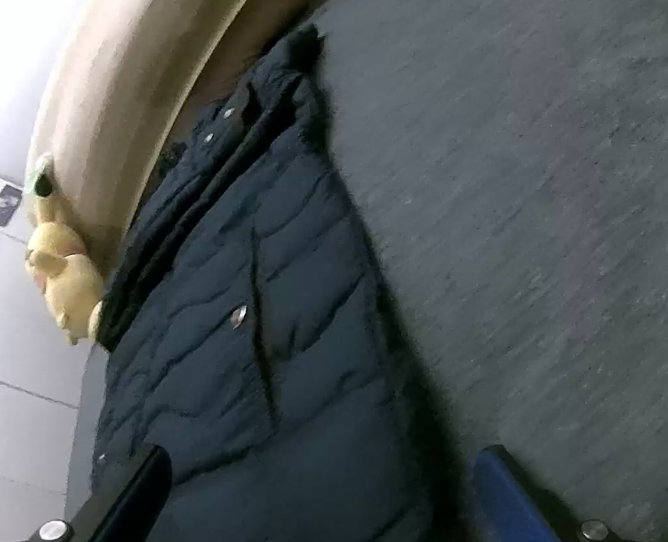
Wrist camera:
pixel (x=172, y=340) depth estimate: 0.28m.
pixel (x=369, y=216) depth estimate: 0.19m.
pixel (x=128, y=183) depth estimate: 0.78m.
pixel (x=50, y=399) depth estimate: 1.30m.
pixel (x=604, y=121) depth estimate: 0.12m.
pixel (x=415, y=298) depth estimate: 0.15m.
